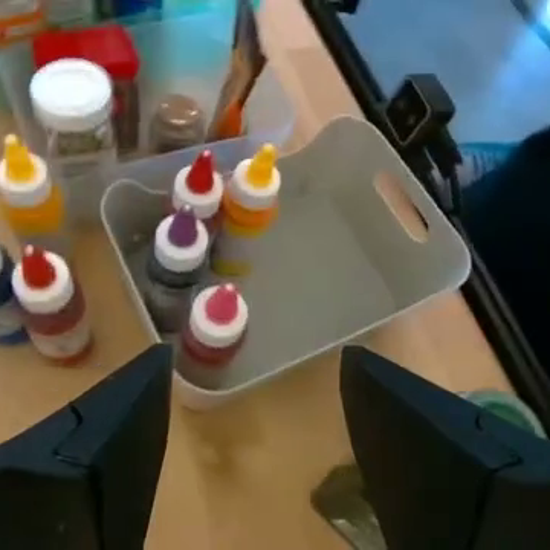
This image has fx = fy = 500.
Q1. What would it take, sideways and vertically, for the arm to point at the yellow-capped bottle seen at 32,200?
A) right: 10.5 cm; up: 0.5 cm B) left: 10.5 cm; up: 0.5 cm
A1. B

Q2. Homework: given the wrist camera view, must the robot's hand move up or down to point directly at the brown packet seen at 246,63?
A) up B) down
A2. A

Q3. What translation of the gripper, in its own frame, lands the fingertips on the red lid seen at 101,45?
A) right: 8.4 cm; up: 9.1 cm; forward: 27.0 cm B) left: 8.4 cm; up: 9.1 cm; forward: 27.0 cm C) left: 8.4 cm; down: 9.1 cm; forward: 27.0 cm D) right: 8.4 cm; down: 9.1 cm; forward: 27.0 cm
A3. B

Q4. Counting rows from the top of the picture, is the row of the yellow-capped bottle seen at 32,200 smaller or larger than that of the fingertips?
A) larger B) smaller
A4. B

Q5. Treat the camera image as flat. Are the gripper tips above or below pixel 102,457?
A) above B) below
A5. A

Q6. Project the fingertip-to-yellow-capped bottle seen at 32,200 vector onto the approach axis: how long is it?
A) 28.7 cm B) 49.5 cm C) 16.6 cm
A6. C

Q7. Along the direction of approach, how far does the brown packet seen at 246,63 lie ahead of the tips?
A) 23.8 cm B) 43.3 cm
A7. A

